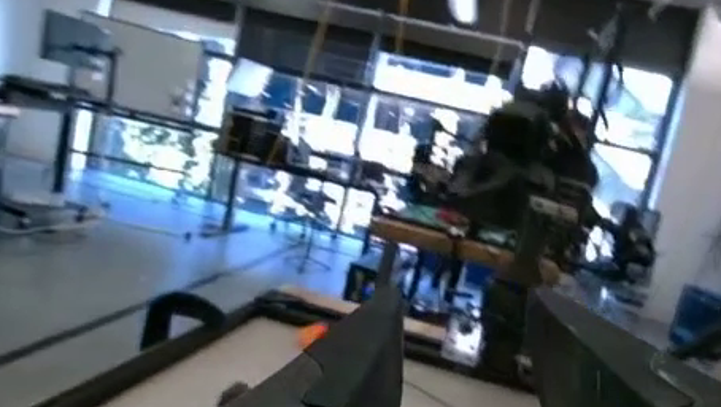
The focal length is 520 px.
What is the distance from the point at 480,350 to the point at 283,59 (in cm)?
452.1

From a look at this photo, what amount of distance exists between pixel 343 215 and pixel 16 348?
9.625 feet

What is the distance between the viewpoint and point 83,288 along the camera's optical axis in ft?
9.709

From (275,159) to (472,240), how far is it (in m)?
2.645

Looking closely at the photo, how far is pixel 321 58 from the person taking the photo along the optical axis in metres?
4.819

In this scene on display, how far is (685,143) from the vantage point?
4.052 metres

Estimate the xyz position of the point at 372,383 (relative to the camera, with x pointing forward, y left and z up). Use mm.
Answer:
(71, -2, -25)

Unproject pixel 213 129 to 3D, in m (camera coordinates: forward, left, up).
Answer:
(4.843, 1.306, 0.661)

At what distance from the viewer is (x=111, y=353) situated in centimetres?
228.9

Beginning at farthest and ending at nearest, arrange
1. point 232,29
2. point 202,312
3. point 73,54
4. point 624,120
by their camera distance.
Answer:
point 232,29 > point 624,120 > point 73,54 > point 202,312

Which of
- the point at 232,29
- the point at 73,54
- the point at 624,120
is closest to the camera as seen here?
the point at 73,54

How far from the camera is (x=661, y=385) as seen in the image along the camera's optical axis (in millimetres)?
59

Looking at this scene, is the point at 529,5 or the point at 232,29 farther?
the point at 232,29

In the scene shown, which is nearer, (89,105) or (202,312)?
(202,312)

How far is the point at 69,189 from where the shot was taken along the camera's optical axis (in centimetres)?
439.1

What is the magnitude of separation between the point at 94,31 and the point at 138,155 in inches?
55.11

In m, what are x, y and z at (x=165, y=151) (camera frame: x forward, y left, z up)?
(4.985, 1.774, 0.470)

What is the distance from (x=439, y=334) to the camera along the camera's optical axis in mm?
829

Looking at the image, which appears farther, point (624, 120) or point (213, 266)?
point (624, 120)

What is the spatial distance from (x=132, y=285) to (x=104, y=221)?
153.5 cm

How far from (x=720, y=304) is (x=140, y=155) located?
5289 mm

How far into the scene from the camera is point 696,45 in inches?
157.99

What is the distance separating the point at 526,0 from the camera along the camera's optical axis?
4337 mm
